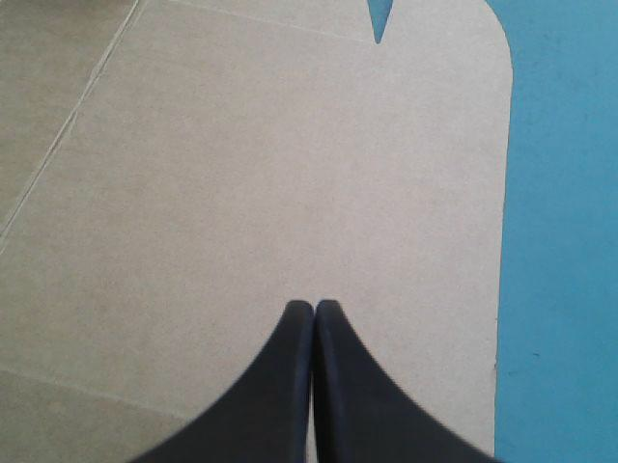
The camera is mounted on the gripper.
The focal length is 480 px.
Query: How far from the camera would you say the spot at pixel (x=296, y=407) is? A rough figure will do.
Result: It's about 0.07 m away.
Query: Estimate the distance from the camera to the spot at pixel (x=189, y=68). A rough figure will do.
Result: It's 0.34 m away.
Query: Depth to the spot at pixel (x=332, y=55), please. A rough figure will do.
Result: It's 0.35 m away.
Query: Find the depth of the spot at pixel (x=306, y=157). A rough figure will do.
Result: Looks like 0.31 m.
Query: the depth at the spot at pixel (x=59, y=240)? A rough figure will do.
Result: The camera is 0.27 m from the spot at pixel (x=59, y=240).
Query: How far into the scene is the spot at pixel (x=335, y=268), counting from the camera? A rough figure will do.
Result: 0.28 m.
